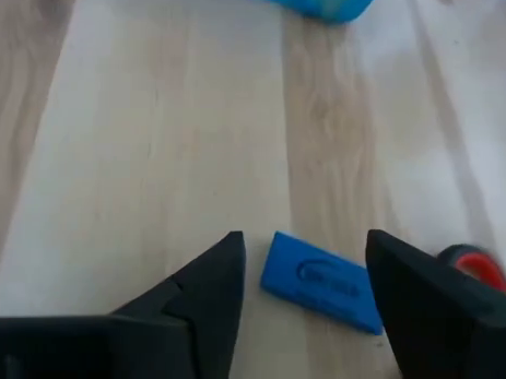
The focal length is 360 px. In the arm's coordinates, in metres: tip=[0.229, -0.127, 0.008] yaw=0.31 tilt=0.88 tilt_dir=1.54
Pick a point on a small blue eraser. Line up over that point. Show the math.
Small blue eraser: pixel (309, 276)
Spot straight below the gripper: (285, 259)
Error right in the image ≈ 0.009 m
Error up in the image ≈ -0.005 m
Image right, in the arm's axes = (cos(yaw), sin(yaw)) = (cos(0.31), sin(0.31)) = (0.952, 0.305)
Image up, in the arm's axes = (-sin(yaw), cos(yaw)) = (-0.305, 0.952)
Move = error right × image right + error up × image up = 0.009 × (0.952, 0.305) + (-0.005) × (-0.305, 0.952) = (0.010, -0.002) m
Goal = tip + move = (0.229, -0.127) + (0.010, -0.002) = (0.239, -0.129) m
Length of the move = √(0.010² + (-0.002)²) = 0.010 m
Lined up before moving (within 0.02 m)? 0.010 < 0.02, so yes
